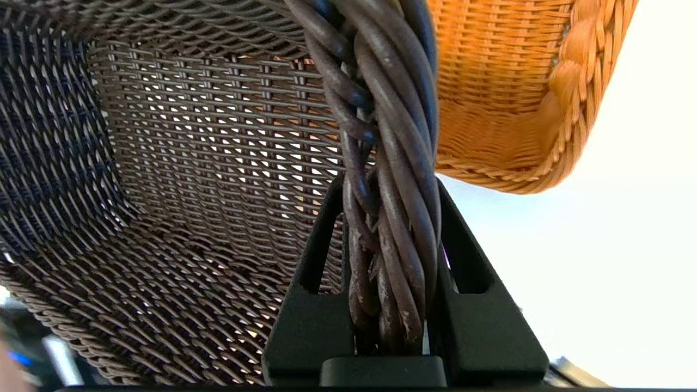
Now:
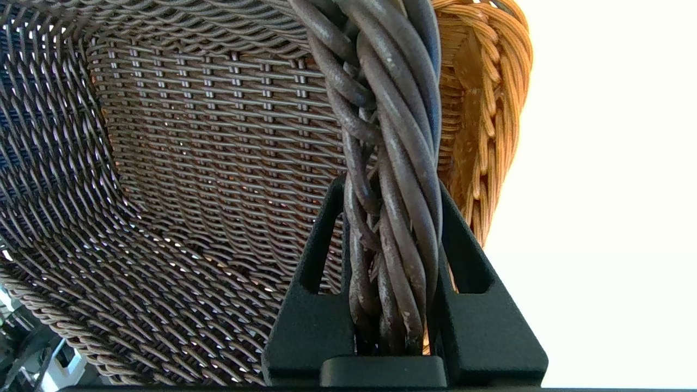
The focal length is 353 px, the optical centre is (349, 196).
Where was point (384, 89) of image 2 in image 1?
moved
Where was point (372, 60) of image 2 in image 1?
moved
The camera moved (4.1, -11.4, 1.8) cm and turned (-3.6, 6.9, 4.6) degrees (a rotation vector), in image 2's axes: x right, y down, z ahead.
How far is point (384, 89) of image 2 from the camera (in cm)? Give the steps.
In image 1: it moved, so can't triangulate
Depth by eye ≈ 8.0 cm
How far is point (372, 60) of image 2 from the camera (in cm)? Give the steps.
In image 1: it moved, so can't triangulate
Depth by eye ≈ 8.0 cm
